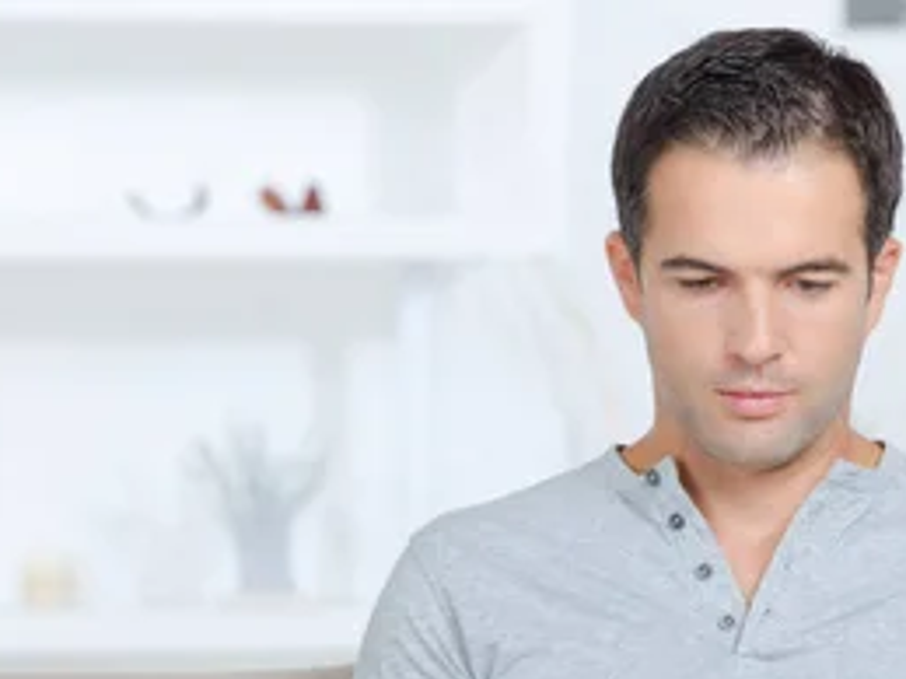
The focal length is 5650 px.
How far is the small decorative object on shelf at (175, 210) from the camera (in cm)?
736.8
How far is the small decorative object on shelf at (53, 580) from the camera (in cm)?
736.8
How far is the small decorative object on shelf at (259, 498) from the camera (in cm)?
749.1
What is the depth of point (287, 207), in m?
7.279
